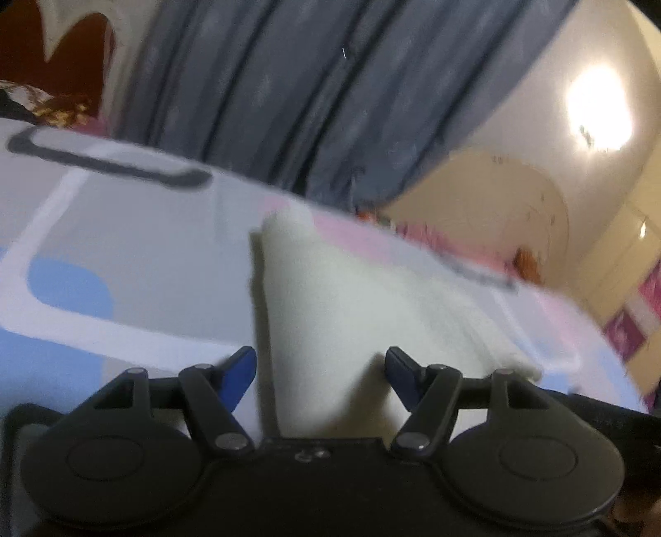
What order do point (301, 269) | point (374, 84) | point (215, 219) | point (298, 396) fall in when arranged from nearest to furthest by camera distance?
point (298, 396) → point (301, 269) → point (215, 219) → point (374, 84)

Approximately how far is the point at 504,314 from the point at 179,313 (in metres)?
0.45

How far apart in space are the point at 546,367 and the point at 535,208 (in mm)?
1636

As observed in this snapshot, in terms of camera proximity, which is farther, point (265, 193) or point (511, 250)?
point (511, 250)

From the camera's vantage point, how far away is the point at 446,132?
1086 mm

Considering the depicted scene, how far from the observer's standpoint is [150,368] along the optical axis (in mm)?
141

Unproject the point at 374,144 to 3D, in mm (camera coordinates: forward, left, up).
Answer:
(1105, -197, 534)

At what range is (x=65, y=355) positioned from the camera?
0.12 m

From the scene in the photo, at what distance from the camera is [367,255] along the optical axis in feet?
1.11

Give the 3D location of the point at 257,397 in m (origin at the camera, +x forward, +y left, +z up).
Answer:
(0.154, 0.035, -0.062)

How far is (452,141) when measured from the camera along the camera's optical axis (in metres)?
1.11

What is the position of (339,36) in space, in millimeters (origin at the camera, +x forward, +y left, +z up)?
(869, -59, 903)

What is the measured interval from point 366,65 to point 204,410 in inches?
47.14

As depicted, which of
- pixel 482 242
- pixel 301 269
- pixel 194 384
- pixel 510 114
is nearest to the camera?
pixel 194 384

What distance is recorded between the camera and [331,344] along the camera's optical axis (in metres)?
0.15

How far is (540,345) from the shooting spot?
16.22 inches

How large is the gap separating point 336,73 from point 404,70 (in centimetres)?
25.9

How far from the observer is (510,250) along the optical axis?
173.6 cm

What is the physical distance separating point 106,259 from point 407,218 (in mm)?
1438

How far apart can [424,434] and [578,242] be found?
2743 millimetres

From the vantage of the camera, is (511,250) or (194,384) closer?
(194,384)

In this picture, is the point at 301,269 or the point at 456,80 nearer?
the point at 301,269

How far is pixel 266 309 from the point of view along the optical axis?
0.21 metres
